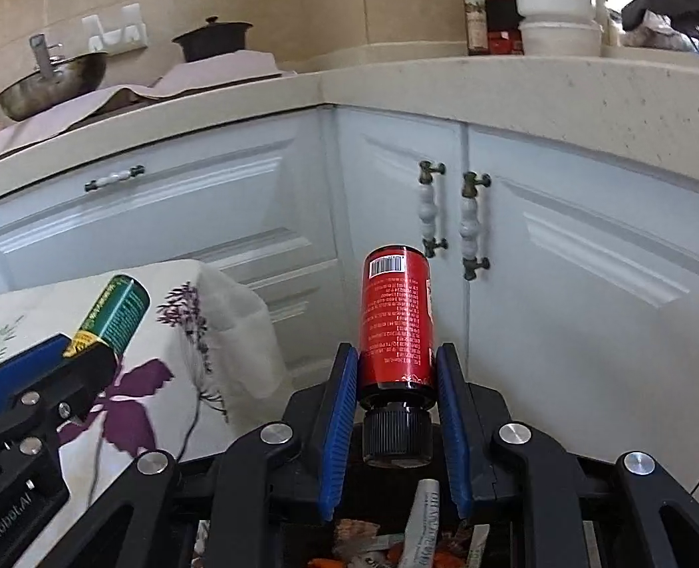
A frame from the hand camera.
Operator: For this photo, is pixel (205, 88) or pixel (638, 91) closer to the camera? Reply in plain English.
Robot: Out of pixel (205, 88) and pixel (638, 91), closest to the camera is pixel (638, 91).
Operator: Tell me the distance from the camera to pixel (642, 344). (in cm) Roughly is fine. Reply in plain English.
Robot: Pixel (642, 344) is at a depth of 25 cm.
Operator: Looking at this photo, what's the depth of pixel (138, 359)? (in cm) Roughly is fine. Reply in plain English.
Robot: The distance between the camera and pixel (138, 359) comes out to 29 cm.
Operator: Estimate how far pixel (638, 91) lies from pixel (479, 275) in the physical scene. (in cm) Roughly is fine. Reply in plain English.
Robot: Between pixel (479, 275) and pixel (638, 91), the distance is 29 cm.
